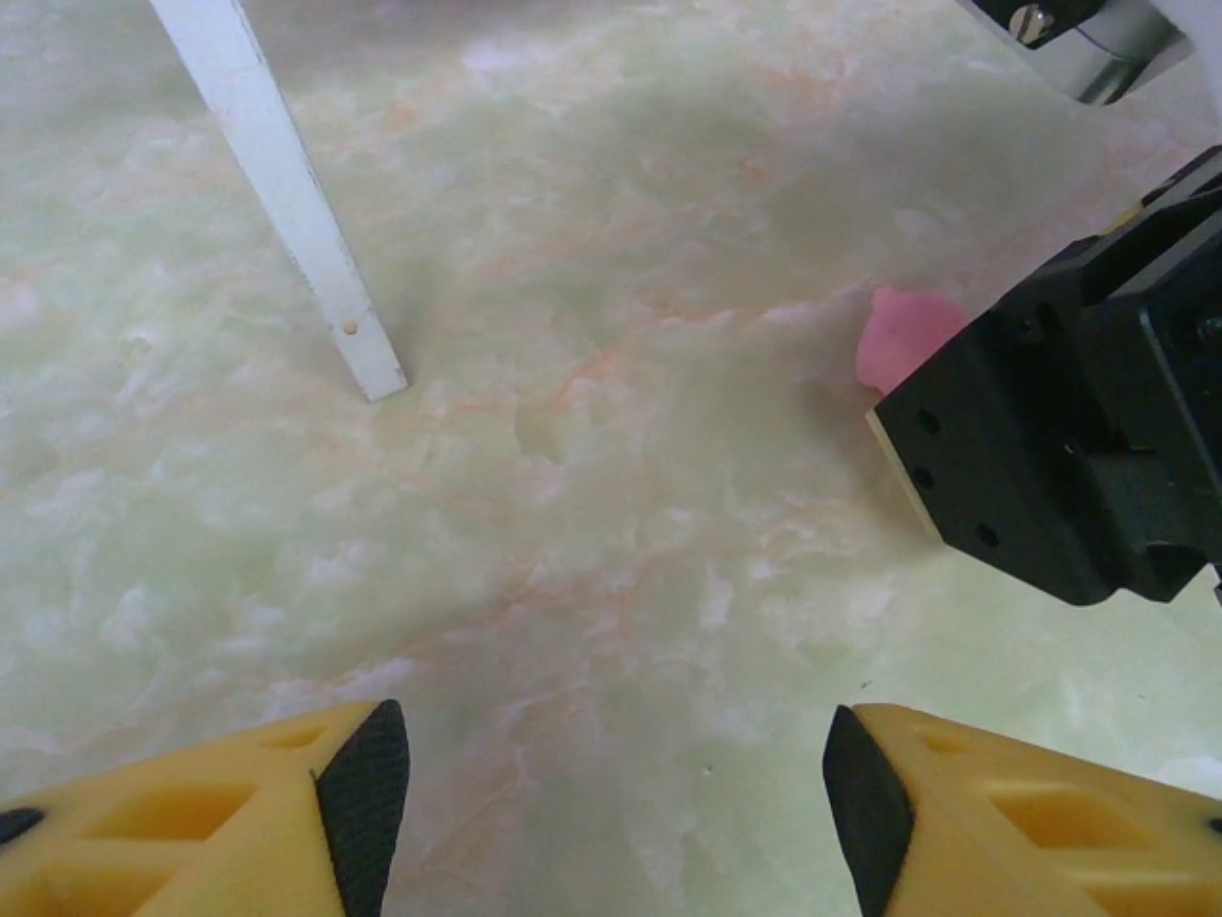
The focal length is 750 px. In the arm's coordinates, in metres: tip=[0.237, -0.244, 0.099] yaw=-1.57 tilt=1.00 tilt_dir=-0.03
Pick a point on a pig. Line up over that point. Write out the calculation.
Pig: at (902, 335)
Spot straight below the gripper: (600, 763)
Gap right in the image ≈ 0.076 m
Gap up in the image ≈ 0.104 m
Image right, in the arm's axes = (cos(yaw), sin(yaw)) = (cos(-1.57), sin(-1.57)) = (0.001, -1.000)
Image up, in the arm's axes = (-sin(yaw), cos(yaw)) = (1.000, 0.001)
Move = gap right · image right + gap up · image up = 0.076 · (0.001, -1.000) + 0.104 · (1.000, 0.001) = (0.104, -0.076) m
New position = tip + move = (0.237, -0.244) + (0.104, -0.076) = (0.341, -0.320) m
Distance to move = √(0.104² + (-0.076)²) = 0.129 m
Lined up to begin with (within 0.02 m)? 0.129 ≥ 0.02, so no
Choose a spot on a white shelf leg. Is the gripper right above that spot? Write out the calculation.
White shelf leg: at (289, 191)
Spot straight below the gripper: (600, 763)
Gap right in the image ≈ -0.064 m
Gap up in the image ≈ 0.090 m
Image right, in the arm's axes = (cos(yaw), sin(yaw)) = (cos(-1.57), sin(-1.57)) = (0.001, -1.000)
Image up, in the arm's axes = (-sin(yaw), cos(yaw)) = (1.000, 0.001)
Move = gap right · image right + gap up · image up = -0.064 · (0.001, -1.000) + 0.090 · (1.000, 0.001) = (0.090, 0.064) m
New position = tip + move = (0.237, -0.244) + (0.090, 0.064) = (0.327, -0.180) m
Distance to move = √(0.090² + 0.064²) = 0.110 m
Lined up (within 0.02 m)? 0.110 ≥ 0.02, so no
